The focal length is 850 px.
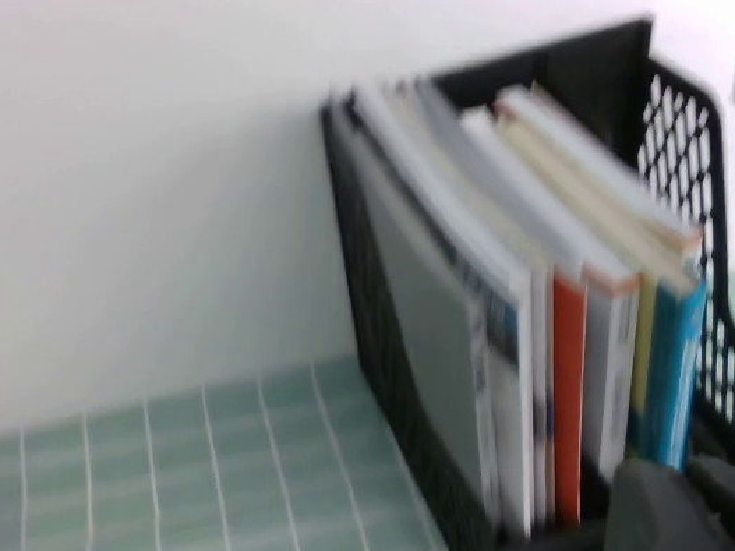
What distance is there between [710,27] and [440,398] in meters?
0.365

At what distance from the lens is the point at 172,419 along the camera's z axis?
0.705 meters

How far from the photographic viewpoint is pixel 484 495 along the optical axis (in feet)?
1.680

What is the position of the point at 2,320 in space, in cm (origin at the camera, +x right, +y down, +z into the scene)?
(-27.1, 3.3, 63.0)

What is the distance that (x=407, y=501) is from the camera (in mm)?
638

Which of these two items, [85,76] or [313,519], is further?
[313,519]

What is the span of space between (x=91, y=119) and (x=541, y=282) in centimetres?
32.5

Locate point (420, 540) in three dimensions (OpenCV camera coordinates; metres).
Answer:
(0.038, 0.193, 0.612)

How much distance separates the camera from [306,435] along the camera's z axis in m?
0.690

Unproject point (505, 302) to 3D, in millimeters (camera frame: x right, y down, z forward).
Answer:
(64, 12, 393)

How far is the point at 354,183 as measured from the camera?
54.8cm

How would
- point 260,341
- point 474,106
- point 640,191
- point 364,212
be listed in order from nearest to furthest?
point 640,191
point 364,212
point 474,106
point 260,341

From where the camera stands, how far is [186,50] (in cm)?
55.0

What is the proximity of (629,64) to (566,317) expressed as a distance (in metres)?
0.307

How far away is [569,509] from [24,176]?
414 mm

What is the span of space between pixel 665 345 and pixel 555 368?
58 millimetres

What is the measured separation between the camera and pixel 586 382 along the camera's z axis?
19.16 inches

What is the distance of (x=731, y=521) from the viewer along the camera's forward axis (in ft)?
0.320

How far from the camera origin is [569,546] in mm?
517

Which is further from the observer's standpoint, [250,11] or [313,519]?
[313,519]

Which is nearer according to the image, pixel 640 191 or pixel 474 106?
pixel 640 191

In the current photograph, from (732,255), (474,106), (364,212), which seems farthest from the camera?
(732,255)

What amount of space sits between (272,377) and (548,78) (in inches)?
13.23
